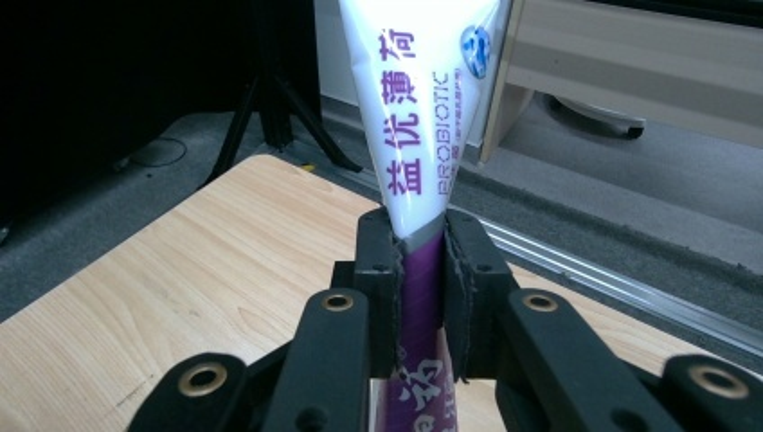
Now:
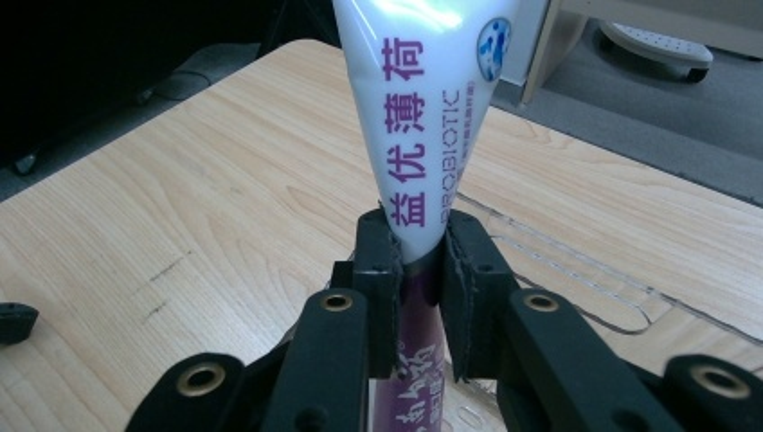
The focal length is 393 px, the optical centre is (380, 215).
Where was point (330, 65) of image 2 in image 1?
[281, 182]
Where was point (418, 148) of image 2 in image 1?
moved
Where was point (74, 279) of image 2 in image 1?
[49, 408]
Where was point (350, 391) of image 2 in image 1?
on the gripper
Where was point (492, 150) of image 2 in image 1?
hidden
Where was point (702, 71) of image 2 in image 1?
[639, 129]
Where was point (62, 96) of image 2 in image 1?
[39, 171]
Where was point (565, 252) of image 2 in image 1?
hidden
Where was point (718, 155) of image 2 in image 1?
[657, 207]
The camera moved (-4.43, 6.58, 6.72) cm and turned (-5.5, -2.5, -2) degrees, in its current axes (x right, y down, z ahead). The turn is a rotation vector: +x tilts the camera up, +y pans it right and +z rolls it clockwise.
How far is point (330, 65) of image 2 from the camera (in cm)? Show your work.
Match in image 1: (281, 182)
Lens distortion: small
With the camera's turn undone = (281, 182) rotated by (5.5, 2.5, 2) degrees = (300, 141)
Shift in y = 141 - 65 = 76 px
Pixels from centre = 141 - 215 = -74 px
Depth = (focal length * move down - pixels from centre * move ahead) / shift = (393 * 6.58 - (-74) * 6.72) / 76 = (2585.94 - (-497.28)) / 76 = 3083.22 / 76 = 40.6 cm
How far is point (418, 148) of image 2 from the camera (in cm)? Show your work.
Match in image 1: it moved, so can't triangulate
Depth by eye ≈ 8.2 cm
